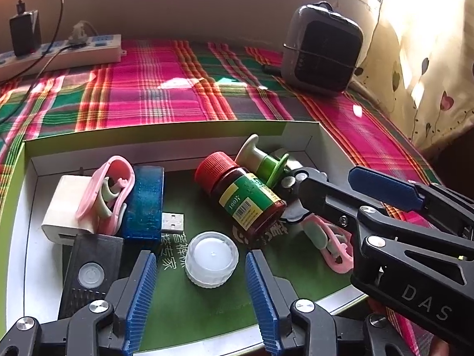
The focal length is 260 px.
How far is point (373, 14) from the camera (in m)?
0.39
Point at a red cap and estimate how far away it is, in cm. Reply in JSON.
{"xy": [216, 164], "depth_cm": 16.0}
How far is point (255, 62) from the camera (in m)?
0.40
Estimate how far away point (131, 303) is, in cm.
8.1
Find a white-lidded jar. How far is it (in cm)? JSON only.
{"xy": [212, 254], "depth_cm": 13.1}
